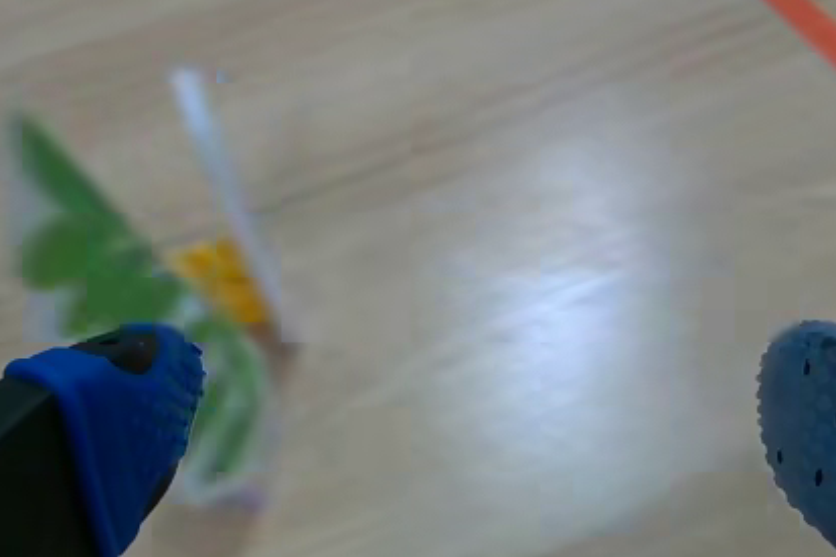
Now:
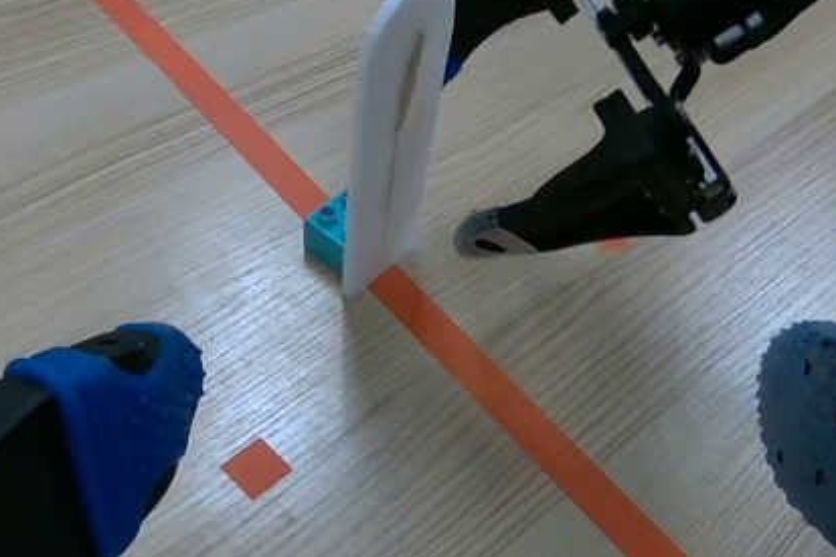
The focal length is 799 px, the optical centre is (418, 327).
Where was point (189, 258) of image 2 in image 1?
[778, 154]
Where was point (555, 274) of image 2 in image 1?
out of view
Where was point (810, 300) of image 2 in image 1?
out of view
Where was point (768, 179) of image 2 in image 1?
out of view
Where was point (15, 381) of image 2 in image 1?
on the gripper
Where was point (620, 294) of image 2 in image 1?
out of view
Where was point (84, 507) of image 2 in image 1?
on the gripper
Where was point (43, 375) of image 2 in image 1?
on the gripper
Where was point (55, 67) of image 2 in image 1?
out of view
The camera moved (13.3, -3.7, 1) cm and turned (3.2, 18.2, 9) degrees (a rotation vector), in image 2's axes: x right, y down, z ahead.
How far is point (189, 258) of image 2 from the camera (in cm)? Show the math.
In image 1: (778, 154)
Lens distortion: small
Corrected for the turn = (778, 154) rotated by (-3.2, -18.2, -9) degrees = (477, 182)
Parallax in x = 477 − 189 = 288 px
Pixels from centre = 477 − 418 = 59 px
Depth = (focal length × move right − pixels from centre × move ahead) ÷ parallax = (799 × 13.3 − 59 × 1) ÷ 288 = (10626.7 − 59) ÷ 288 = 10567.7 ÷ 288 = 36.7 cm
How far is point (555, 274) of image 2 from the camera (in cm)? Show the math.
In image 1: out of view, so can't triangulate
Depth by eye ≈ 38.6 cm
